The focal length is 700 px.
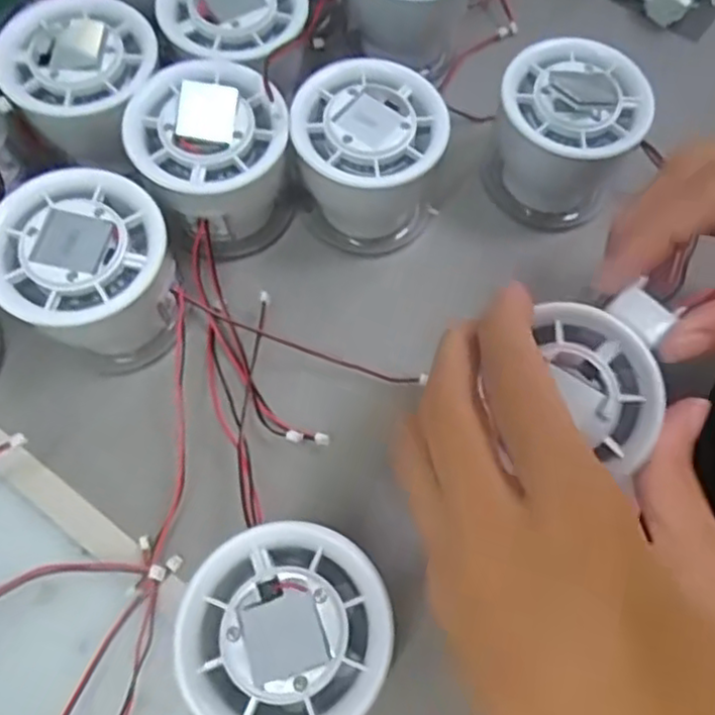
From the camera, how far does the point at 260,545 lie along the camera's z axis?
0.659ft

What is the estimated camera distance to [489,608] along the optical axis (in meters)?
0.161

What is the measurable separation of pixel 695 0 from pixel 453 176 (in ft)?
0.515

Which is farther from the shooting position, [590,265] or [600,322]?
[590,265]

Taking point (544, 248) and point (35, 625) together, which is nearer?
point (35, 625)

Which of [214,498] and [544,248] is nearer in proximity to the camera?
[214,498]

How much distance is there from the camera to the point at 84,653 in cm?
24.0

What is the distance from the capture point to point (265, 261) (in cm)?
29.2

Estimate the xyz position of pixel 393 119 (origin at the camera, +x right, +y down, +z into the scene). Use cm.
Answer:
(1.4, -8.8, 25.6)

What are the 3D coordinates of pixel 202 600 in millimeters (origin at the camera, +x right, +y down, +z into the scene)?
(-42, 66, 195)

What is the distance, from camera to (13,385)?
0.901 ft

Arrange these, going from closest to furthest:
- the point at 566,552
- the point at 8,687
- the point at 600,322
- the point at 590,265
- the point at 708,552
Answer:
the point at 566,552
the point at 708,552
the point at 600,322
the point at 8,687
the point at 590,265

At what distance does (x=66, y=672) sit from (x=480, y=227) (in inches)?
8.96

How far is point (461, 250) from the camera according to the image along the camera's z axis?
0.966ft

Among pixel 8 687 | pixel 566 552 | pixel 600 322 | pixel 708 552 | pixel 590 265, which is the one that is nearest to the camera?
pixel 566 552

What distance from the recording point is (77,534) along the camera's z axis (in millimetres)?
253

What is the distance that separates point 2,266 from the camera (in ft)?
0.764

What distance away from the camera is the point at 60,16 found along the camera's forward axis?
0.272 m

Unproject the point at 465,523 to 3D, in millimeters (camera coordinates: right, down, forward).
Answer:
(26, 40, 169)

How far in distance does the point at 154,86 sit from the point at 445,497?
186mm

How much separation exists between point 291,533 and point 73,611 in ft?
0.311

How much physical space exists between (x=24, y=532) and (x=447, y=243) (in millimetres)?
195

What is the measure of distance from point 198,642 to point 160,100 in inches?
7.34
